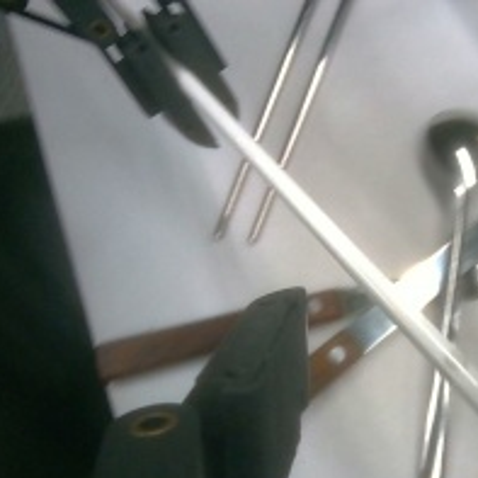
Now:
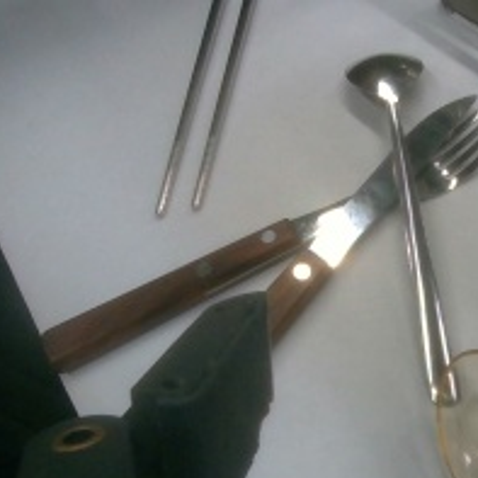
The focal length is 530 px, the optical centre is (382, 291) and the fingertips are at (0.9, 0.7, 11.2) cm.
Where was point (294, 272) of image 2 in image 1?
[331, 354]
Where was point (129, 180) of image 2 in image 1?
[192, 192]
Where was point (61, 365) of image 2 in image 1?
[111, 378]
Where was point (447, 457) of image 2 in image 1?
out of view
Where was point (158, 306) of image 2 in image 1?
[205, 348]
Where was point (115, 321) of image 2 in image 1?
[165, 351]
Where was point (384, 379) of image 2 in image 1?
[383, 470]
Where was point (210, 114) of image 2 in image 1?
[284, 133]
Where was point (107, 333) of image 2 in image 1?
[158, 360]
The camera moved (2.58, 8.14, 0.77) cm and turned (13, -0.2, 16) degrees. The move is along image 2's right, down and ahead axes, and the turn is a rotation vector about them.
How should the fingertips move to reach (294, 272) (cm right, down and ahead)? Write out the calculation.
Match in image 1: (331, 354)
Lens distortion: small
Corrected for the turn = (331, 354) rotated by (-13, 0.2, -16) degrees = (368, 492)
Shift in y = 492 - 272 = 220 px
Pixels from centre = 492 - 291 = 201 px
Depth = (focal length * move down - pixels from centre * move ahead) / shift = (530 * 8.14 - 201 * 0.77) / 220 = (4314.2 - 154.77) / 220 = 4159.43 / 220 = 18.9 cm
Right of the camera = (x - centre x) * depth / focal length = (294 - 382) * 18.9 / 530 = -3.1 cm
Down from the camera = (y - centre y) * depth / focal length = (272 - 291) * 18.9 / 530 = -0.7 cm
Offset = (right, down, depth) - fingertips = (-3.1, -0.7, 18.9) - (0.9, 0.7, 11.2) = (-4.0, -1.4, 7.7) cm
Would the fingertips close on that exact spot? no
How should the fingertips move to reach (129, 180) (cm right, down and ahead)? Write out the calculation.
Match in image 1: (192, 192)
Lens distortion: small
Corrected for the turn = (192, 192) rotated by (-13, 0.2, -16) degrees = (192, 367)
Shift in y = 367 - 180 = 187 px
Pixels from centre = 367 - 291 = 76 px
Depth = (focal length * move down - pixels from centre * move ahead) / shift = (530 * 8.14 - 76 * 0.77) / 187 = (4314.2 - 58.52) / 187 = 4255.68 / 187 = 22.8 cm
Right of the camera = (x - centre x) * depth / focal length = (129 - 382) * 22.8 / 530 = -10.9 cm
Down from the camera = (y - centre y) * depth / focal length = (180 - 291) * 22.8 / 530 = -4.8 cm
Offset = (right, down, depth) - fingertips = (-10.9, -4.8, 22.8) - (0.9, 0.7, 11.2) = (-11.8, -5.5, 11.6) cm
Would the fingertips close on that exact spot? no
